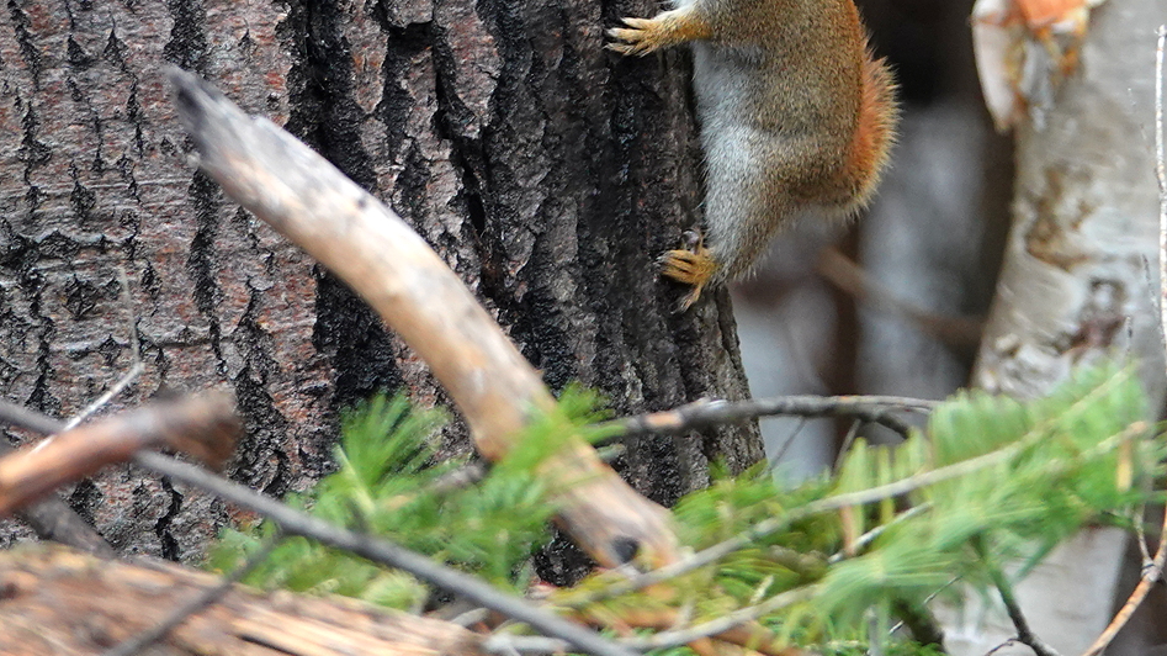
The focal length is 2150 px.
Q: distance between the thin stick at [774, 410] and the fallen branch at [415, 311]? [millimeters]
124 mm
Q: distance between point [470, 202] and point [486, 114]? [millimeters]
38 mm
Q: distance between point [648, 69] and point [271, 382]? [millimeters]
214 mm
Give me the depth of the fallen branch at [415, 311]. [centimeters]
68.3 cm
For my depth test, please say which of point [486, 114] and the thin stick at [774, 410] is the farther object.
point [486, 114]
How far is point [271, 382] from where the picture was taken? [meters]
0.865 m
